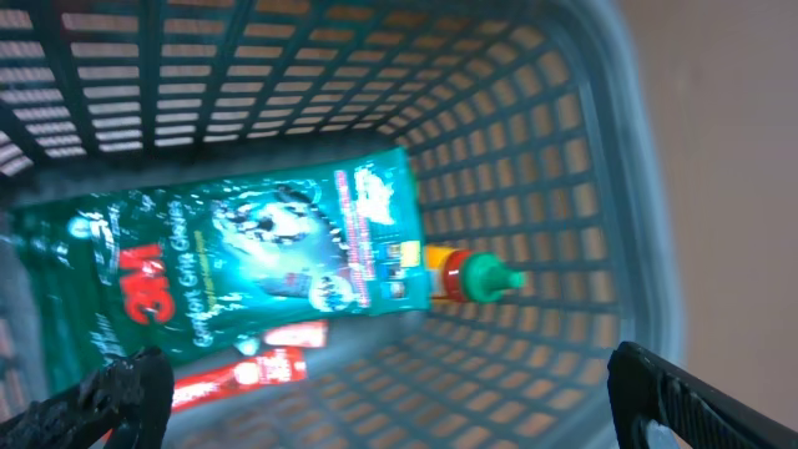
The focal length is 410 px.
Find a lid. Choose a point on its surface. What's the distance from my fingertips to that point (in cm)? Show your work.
Where the fingertips would meet: pixel (395, 368), depth: about 9.5 cm
Lid: pixel (489, 278), depth: about 31.5 cm
Forward = object depth - fingertip depth = 31.5 - 9.5 = 22.0 cm
Right of the fingertips: about 7.1 cm
Down from the fingertips: about 0.8 cm
Total distance = sqrt(forward^2 + right^2 + down^2) = sqrt(22.0^2 + 7.1^2 + 0.8^2) = 23.1 cm
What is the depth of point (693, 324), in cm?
45.5
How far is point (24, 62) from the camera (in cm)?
17.5
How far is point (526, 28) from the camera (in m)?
0.27
